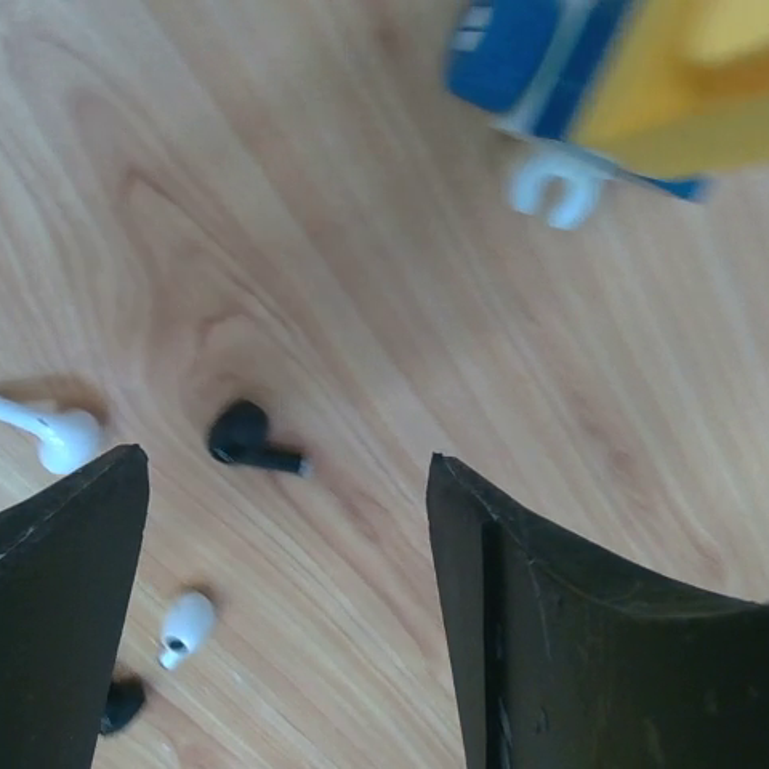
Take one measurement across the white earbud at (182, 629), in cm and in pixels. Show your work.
True size: about 2.0 cm
Opposite edges: (160, 652), (210, 602)
Apparent size = sqrt((210 - 160)^2 + (652 - 602)^2) = 71 px
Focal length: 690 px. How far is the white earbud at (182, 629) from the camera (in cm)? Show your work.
Distance from the camera = focal length * true size / apparent size = 690 * 2.0 / 71 = 19.4 cm
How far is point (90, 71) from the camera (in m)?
0.153
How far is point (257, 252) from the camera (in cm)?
17.5
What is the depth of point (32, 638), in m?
0.086
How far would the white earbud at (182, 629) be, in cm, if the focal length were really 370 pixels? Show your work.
Distance from the camera = focal length * true size / apparent size = 370 * 2.0 / 71 = 10.4 cm
